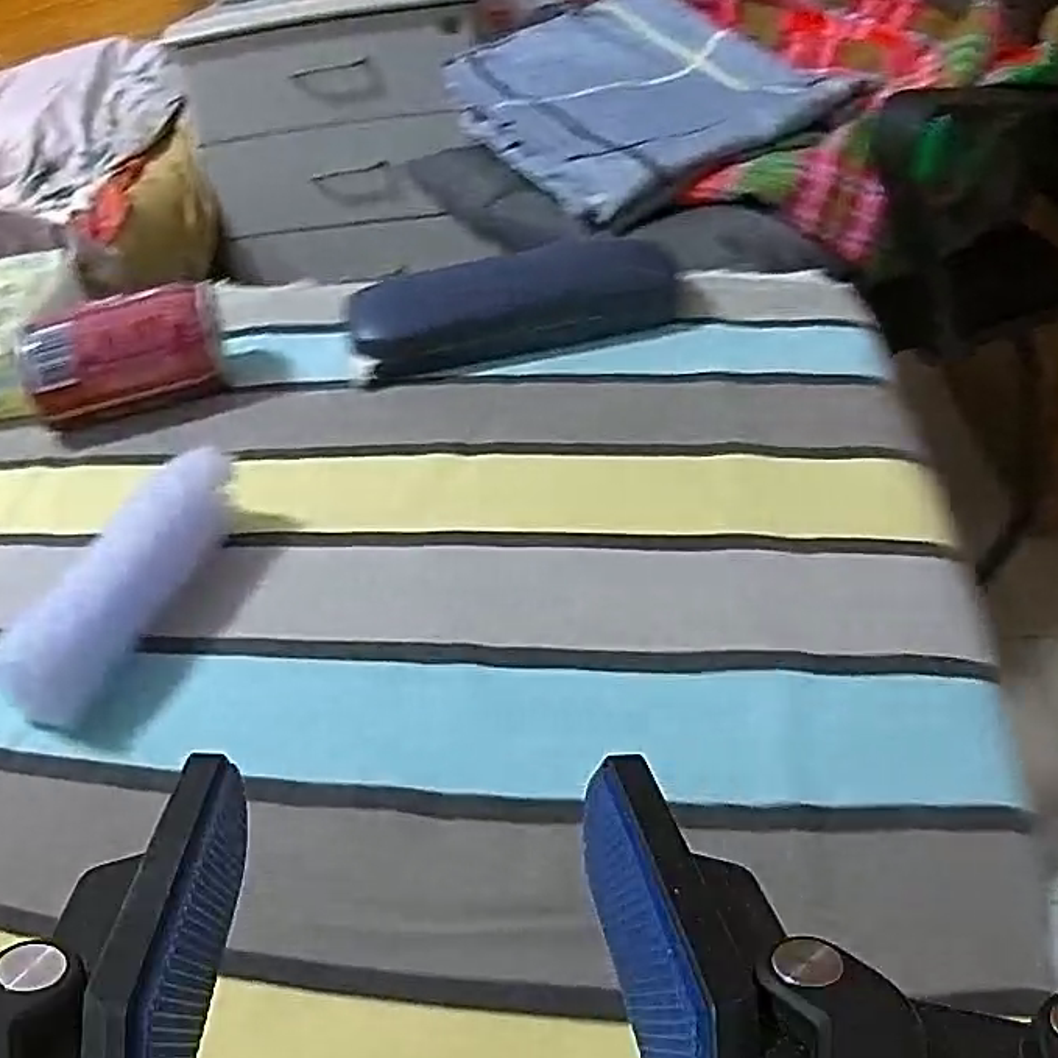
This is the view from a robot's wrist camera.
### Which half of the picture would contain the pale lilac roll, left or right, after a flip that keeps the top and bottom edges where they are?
Right.

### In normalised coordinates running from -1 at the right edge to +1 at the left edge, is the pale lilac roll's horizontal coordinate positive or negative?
Positive.

